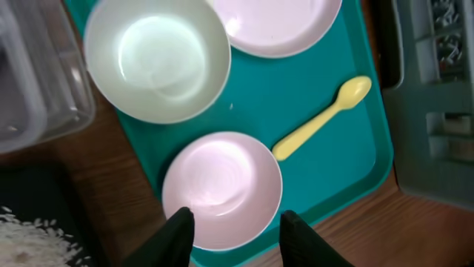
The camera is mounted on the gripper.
- remaining TCP advance to the greenish-white round bowl near (x=155, y=60): 18.0 centimetres
- the pinkish-white round bowl near (x=221, y=185) approach-axis distance ahead of gripper: 14.7 centimetres
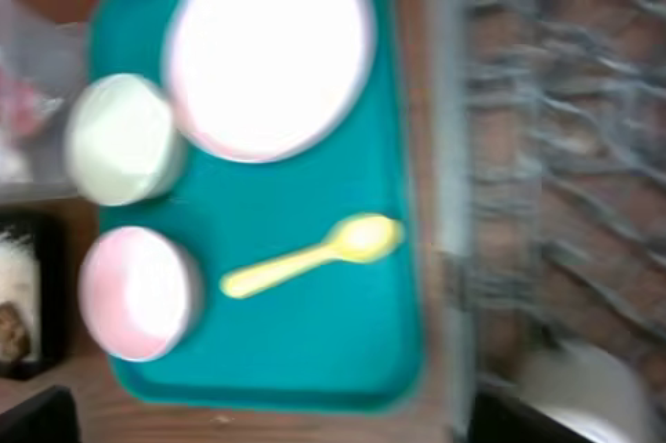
- remaining TCP advance to the cup near (x=582, y=400): 9.6 centimetres
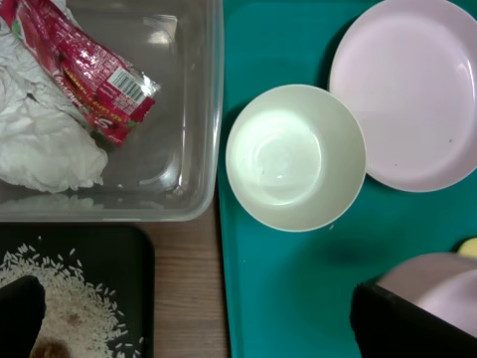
- remaining TCP advance to the red snack wrapper near (x=83, y=68): 19.1 centimetres
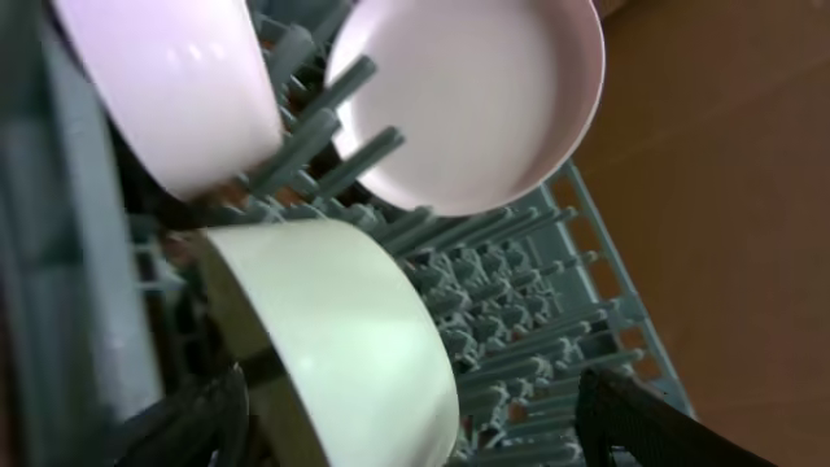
- remaining TCP advance to the grey dishwasher rack near (x=545, y=323): 29.8 centimetres
